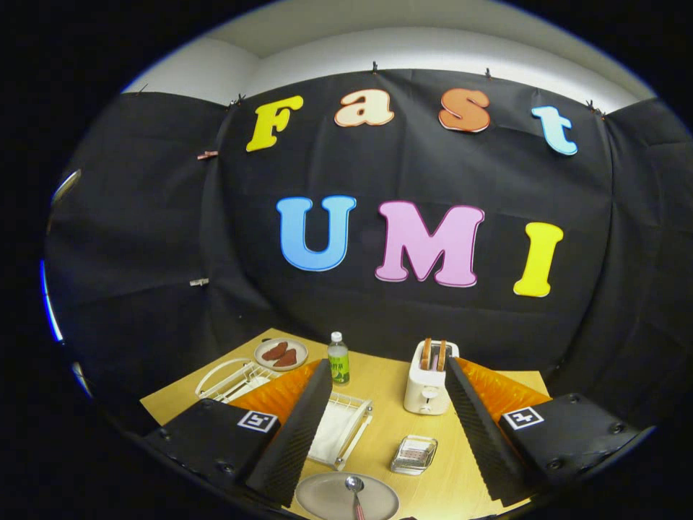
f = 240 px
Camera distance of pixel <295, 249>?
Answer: 89.1 centimetres
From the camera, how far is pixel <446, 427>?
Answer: 39.7 centimetres
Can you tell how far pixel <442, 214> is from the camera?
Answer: 71.1 centimetres
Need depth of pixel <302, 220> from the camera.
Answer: 86.2 centimetres
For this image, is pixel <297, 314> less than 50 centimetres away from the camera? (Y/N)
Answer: N
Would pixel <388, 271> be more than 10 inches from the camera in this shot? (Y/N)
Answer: Y
